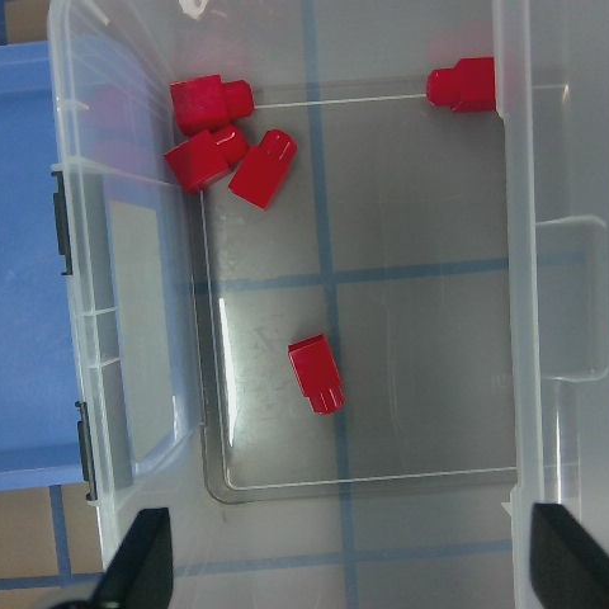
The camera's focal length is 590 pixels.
The red block at x=314, y=364 — how far ahead of the fingertips along the approach axis?
Answer:
27.9cm
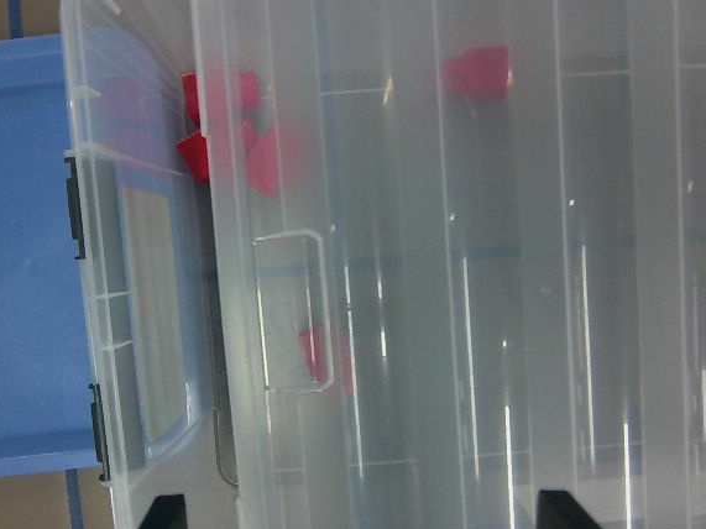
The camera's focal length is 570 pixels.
The red block at x=191, y=147 — how far ahead of the fingertips along the approach axis?
Answer:
28.3cm
